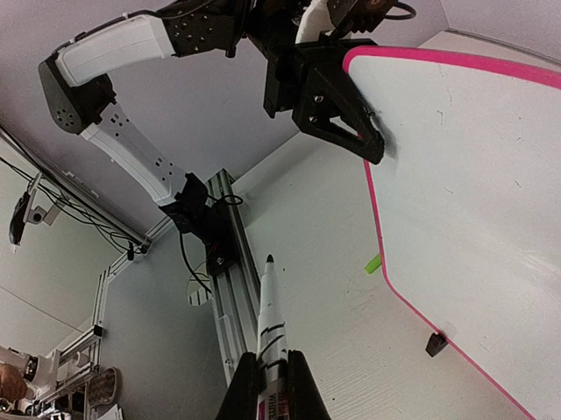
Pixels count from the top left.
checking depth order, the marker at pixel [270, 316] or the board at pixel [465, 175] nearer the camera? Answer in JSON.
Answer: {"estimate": "marker"}
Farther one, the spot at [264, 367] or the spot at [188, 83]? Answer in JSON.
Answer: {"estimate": "spot at [188, 83]"}
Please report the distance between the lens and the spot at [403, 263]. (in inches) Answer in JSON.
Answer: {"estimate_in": 11.4}
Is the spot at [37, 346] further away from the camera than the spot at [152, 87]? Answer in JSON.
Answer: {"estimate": true}
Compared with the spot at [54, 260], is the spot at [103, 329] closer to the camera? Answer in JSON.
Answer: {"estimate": true}
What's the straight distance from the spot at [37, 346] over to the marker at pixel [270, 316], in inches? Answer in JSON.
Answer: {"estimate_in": 86.0}
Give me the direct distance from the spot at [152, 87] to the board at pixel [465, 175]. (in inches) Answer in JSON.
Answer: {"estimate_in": 24.3}
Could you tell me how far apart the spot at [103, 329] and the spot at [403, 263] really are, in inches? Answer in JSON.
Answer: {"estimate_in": 30.6}
